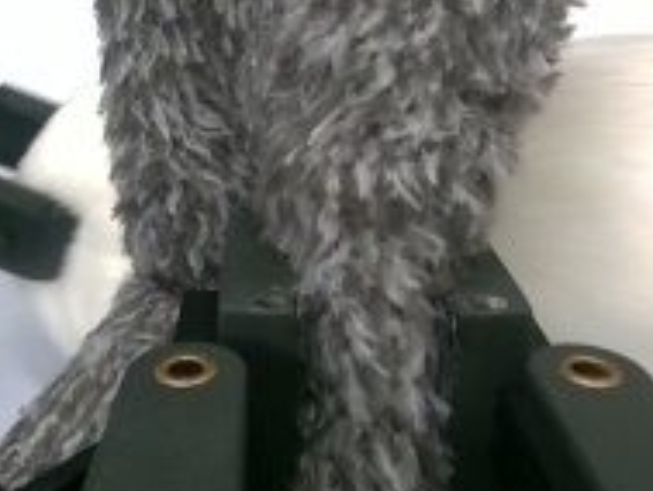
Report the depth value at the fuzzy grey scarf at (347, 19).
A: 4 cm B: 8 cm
B
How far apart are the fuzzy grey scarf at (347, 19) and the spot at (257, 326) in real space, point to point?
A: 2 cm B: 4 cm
B
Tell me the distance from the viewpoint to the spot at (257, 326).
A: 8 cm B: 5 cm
A
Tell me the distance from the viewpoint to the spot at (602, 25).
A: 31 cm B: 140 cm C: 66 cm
A
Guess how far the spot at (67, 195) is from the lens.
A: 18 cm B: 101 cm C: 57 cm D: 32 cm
A
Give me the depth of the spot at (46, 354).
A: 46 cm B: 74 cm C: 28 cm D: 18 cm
C
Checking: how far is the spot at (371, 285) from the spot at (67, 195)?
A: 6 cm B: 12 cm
B
